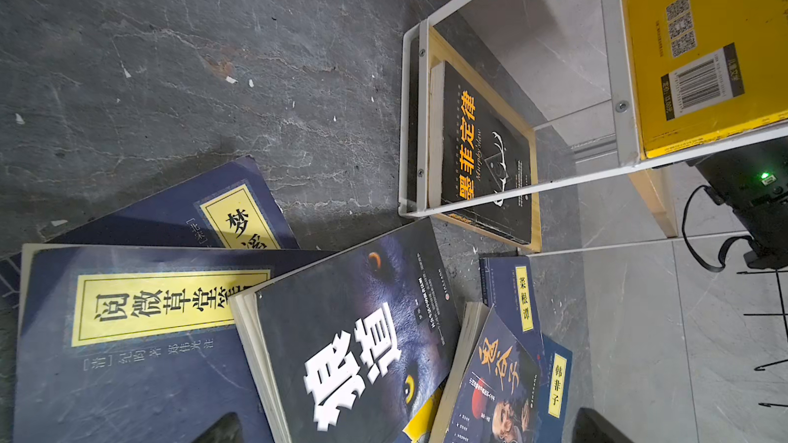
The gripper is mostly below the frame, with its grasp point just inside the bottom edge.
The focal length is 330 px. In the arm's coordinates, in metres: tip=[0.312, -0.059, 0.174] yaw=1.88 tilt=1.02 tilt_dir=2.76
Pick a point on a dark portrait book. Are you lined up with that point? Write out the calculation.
Dark portrait book: at (349, 329)
Going straight down, the gripper lands at: (224, 386)
Error right in the image ≈ 0.073 m
Error up in the image ≈ 0.029 m
Image right, in the arm's axes = (cos(yaw), sin(yaw)) = (cos(1.88), sin(1.88)) = (-0.304, 0.953)
Image up, in the arm's axes = (-sin(yaw), cos(yaw)) = (-0.953, -0.304)
Move = error right × image right + error up × image up = 0.073 × (-0.304, 0.953) + 0.029 × (-0.953, -0.304) = (-0.050, 0.061) m
Target = tip + move = (0.312, -0.059) + (-0.050, 0.061) = (0.262, 0.002) m
Length of the move = √((-0.050)² + 0.061²) = 0.079 m
Lined up (within 0.02 m)? 0.079 ≥ 0.02, so no
